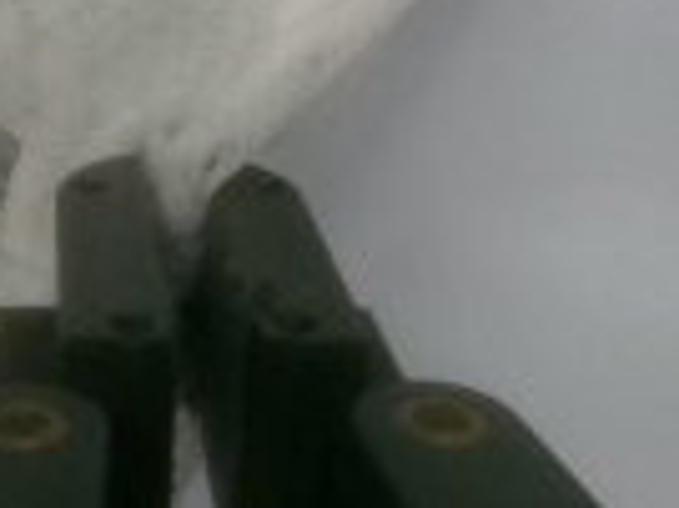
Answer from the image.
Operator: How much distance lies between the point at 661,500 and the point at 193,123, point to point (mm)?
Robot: ~96 mm
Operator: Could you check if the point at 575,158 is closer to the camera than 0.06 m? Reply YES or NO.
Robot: NO
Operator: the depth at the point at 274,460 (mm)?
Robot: ~77 mm
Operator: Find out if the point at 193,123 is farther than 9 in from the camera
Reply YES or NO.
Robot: NO
